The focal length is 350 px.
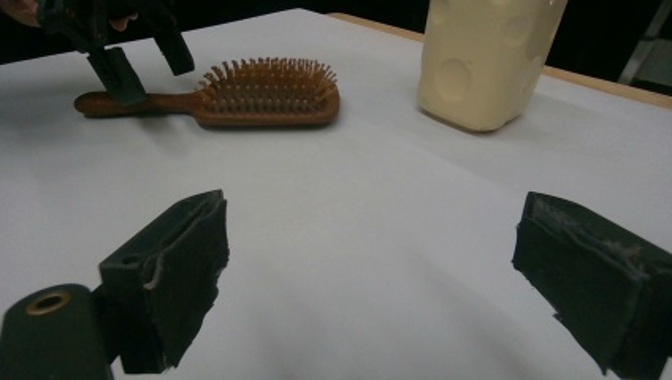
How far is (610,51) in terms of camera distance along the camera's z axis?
1396mm

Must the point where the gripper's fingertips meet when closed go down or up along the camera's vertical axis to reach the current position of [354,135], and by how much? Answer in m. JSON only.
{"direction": "up", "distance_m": 0.052}

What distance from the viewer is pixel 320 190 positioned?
23.5 centimetres

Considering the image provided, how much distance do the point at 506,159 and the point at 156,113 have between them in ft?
1.021

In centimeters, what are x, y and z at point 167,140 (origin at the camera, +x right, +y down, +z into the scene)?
(-14.1, -4.1, 28.8)

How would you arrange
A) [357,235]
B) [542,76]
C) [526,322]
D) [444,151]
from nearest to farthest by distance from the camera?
[526,322] < [357,235] < [444,151] < [542,76]

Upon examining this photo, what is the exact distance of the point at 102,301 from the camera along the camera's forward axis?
0.062m

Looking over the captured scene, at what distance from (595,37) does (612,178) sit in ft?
5.131

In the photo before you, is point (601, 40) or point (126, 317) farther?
point (601, 40)

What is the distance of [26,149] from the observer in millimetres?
278

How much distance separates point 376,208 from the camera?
0.727ft

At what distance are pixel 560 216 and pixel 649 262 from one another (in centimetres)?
2.0

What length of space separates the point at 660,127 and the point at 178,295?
0.398 metres

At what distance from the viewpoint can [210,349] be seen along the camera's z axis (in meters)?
0.151

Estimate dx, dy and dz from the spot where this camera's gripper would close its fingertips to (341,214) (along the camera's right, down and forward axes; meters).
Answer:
(-0.005, 0.009, 0.105)

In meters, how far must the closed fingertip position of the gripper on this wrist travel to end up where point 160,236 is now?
0.062

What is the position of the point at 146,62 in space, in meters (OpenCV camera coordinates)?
(-0.238, -0.160, 0.431)

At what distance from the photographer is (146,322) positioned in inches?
2.43

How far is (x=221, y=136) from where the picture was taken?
0.290m

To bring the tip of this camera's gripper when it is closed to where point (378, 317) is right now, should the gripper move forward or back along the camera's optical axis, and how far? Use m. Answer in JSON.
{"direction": "forward", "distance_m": 0.050}

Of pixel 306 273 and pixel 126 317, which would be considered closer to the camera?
pixel 126 317

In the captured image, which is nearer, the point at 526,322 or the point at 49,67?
the point at 526,322

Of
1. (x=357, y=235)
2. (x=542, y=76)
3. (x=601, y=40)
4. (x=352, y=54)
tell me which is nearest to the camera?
(x=357, y=235)

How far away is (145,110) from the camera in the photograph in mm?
320

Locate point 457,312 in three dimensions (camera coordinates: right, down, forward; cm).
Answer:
(5.8, 5.9, 16.4)

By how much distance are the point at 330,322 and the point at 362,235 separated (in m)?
0.058

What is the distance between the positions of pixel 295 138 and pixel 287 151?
2.0 centimetres
